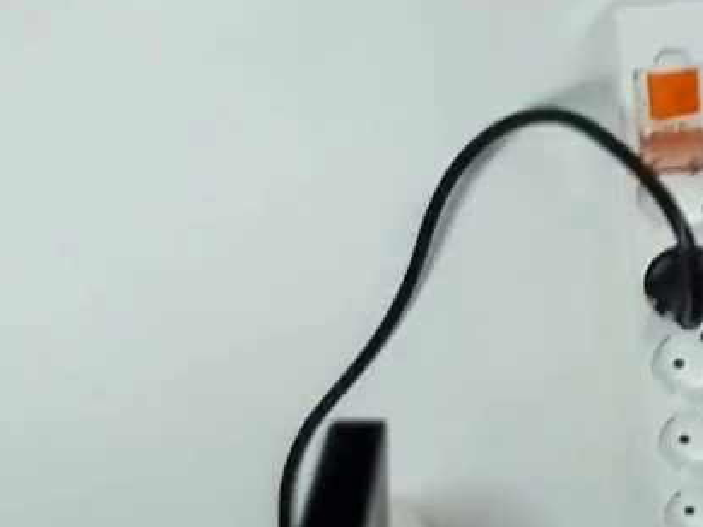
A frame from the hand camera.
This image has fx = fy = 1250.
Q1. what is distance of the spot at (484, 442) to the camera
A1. 64.2 centimetres

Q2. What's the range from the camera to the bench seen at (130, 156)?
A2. 62.4 centimetres

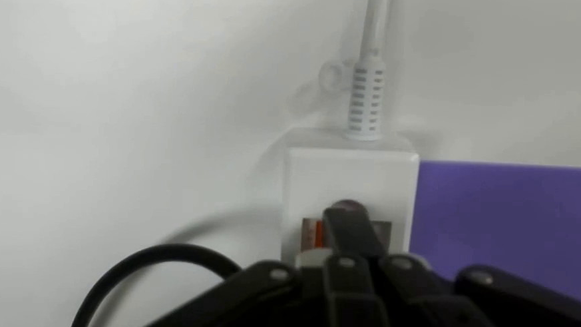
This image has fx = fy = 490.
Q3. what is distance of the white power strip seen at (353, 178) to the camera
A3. 17.7 centimetres

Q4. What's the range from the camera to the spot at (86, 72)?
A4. 20.6 centimetres

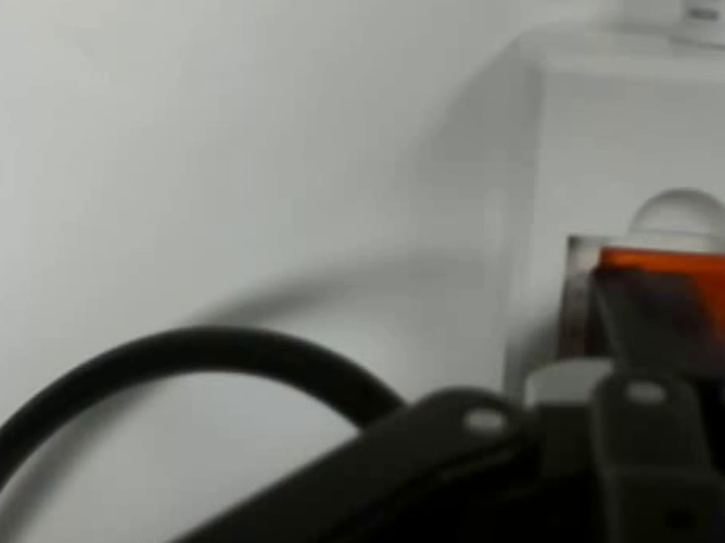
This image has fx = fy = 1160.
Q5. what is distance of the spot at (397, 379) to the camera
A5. 21.5 centimetres

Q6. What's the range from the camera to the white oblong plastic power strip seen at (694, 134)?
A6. 15.8 centimetres

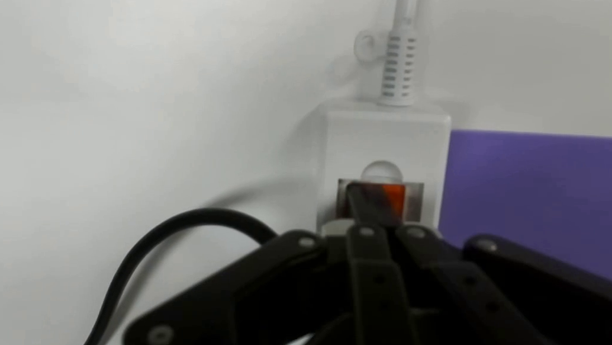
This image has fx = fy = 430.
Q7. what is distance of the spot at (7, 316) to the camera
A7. 23.5 centimetres

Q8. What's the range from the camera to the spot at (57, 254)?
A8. 22.3 centimetres

